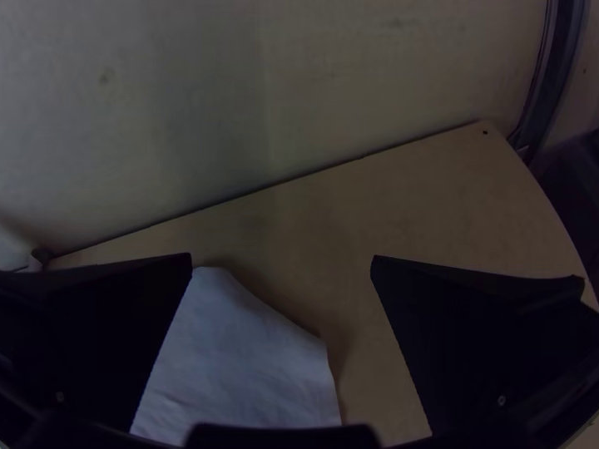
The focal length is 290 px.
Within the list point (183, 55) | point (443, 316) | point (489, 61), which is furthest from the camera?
point (489, 61)

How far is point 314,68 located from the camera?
21.8cm

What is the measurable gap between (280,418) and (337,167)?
254mm

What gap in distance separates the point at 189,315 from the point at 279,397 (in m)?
0.12

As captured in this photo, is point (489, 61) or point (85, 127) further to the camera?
point (489, 61)

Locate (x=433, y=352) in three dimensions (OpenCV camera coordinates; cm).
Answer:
(3.8, 3.7, 6.9)

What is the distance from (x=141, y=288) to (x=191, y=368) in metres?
0.21

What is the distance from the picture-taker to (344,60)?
21.6 centimetres

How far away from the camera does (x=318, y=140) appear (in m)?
0.29

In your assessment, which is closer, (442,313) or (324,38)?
(442,313)

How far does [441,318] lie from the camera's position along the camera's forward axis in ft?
0.22

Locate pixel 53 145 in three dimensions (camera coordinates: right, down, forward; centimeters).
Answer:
(-25.9, -7.5, 21.0)

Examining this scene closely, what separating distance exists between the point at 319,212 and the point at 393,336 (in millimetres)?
139

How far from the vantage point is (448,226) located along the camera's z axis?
245mm

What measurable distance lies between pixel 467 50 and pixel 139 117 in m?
0.33

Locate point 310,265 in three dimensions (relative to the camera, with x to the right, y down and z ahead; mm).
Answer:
(10, 38, 259)

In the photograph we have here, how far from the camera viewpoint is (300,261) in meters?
0.26

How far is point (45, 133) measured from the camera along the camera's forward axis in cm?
19.5

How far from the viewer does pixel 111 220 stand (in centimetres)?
32.5

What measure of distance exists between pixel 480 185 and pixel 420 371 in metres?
0.25

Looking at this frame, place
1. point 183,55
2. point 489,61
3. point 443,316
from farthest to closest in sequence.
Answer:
point 489,61 > point 183,55 > point 443,316

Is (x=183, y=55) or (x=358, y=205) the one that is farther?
(x=358, y=205)

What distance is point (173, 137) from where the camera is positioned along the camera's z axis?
0.811ft
